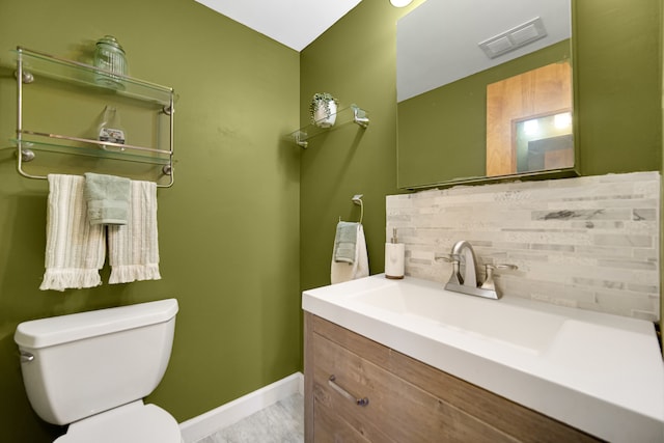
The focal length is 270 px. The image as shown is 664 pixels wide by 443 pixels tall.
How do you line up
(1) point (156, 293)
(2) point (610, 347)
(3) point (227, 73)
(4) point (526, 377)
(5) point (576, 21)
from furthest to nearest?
(3) point (227, 73) → (1) point (156, 293) → (5) point (576, 21) → (2) point (610, 347) → (4) point (526, 377)

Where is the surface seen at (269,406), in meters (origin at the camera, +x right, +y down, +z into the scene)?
(-0.39, 1.14, 1.64)

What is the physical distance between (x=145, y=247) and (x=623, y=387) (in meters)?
1.45

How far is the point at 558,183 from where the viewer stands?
31.7 inches

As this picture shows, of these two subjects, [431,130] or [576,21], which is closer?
[576,21]

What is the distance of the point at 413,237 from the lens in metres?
1.17

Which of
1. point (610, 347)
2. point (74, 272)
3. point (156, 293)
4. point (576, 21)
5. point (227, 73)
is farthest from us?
point (227, 73)

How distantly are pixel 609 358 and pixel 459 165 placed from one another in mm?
694

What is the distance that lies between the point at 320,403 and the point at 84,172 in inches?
51.9

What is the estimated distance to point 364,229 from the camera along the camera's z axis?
54.9 inches

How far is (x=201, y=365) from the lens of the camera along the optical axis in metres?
1.42

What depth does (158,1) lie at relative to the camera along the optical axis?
1298 mm

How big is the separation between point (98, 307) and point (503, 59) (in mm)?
1849

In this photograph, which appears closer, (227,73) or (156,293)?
(156,293)

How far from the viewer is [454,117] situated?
3.36ft

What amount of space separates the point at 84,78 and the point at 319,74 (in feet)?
3.82

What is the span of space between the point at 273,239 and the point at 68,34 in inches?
50.8

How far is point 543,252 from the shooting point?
826 millimetres

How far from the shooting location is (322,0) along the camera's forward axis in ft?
4.58

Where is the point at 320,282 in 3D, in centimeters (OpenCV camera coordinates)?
(-8, 39, 168)

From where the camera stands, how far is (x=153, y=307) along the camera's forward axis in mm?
1151

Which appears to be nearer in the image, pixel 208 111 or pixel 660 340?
pixel 660 340

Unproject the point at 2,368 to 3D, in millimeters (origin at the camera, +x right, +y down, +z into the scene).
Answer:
(-1227, 549, 990)
